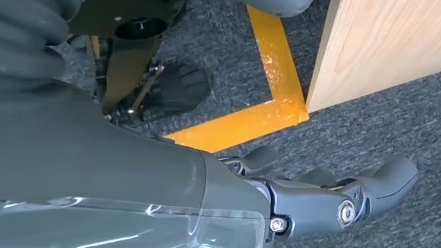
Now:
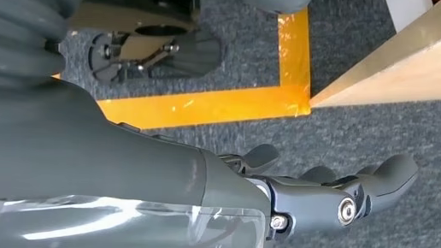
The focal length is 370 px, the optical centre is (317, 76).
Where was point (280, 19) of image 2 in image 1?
[257, 37]
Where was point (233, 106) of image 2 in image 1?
[232, 130]
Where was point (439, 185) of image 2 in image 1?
out of view
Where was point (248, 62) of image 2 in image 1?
[236, 84]
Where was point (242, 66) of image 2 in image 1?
[231, 90]
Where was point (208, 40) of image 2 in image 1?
[192, 72]
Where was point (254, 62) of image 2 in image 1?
[242, 83]
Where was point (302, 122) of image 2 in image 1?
[303, 129]
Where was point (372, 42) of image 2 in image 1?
hidden
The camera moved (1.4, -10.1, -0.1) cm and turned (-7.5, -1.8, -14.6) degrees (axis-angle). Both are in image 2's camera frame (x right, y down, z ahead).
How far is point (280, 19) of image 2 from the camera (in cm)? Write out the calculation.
In image 1: (257, 37)
Lens distortion: small
Corrected for the turn = (257, 37) rotated by (7.5, 1.8, 14.6) degrees = (286, -25)
Shift in y = -25 - 19 = -44 px
Pixels from centre = -25 - 76 = -101 px
Depth = (focal length · move down - pixels from centre · move ahead) / shift = (370 · (-10.1) - (-101) · (-0.1)) / (-44) = (-3737 - 10.1) / (-44) = -3747.1 / (-44) = 85.2 cm
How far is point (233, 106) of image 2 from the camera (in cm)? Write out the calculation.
In image 1: (232, 130)
Lens distortion: small
Corrected for the turn = (232, 130) rotated by (7.5, 1.8, 14.6) degrees = (240, 60)
Shift in y = 60 - 106 = -46 px
Pixels from centre = 60 - 76 = -16 px
Depth = (focal length · move down - pixels from centre · move ahead) / shift = (370 · (-10.1) - (-16) · (-0.1)) / (-46) = (-3737 - 1.6) / (-46) = -3738.6 / (-46) = 81.3 cm
